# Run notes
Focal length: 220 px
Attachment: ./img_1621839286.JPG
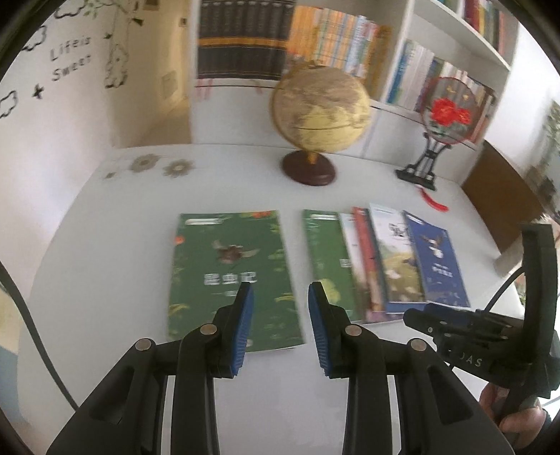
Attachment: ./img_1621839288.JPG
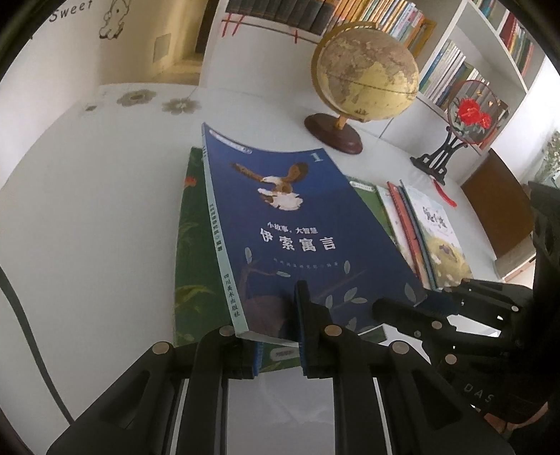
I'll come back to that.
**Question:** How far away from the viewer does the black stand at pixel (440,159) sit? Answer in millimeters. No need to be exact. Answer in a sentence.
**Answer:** It's about 512 mm away.

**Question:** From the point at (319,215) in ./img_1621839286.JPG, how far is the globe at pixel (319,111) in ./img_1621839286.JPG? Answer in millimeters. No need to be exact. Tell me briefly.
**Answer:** About 195 mm.

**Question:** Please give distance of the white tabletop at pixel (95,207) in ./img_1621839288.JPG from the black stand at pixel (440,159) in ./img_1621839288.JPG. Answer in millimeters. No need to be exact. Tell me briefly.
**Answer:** Roughly 783 mm in a straight line.

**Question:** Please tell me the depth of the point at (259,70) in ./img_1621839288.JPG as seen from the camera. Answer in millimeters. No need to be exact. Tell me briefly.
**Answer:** About 392 mm.

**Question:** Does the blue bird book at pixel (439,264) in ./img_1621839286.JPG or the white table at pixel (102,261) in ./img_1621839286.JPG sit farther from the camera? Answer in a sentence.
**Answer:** That's the blue bird book.

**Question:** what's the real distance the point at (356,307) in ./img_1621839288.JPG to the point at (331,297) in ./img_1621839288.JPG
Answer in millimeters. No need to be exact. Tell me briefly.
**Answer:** roughly 19 mm

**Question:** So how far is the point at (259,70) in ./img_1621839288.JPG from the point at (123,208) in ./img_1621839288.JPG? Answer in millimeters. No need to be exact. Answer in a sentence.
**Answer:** My estimate is 401 mm.

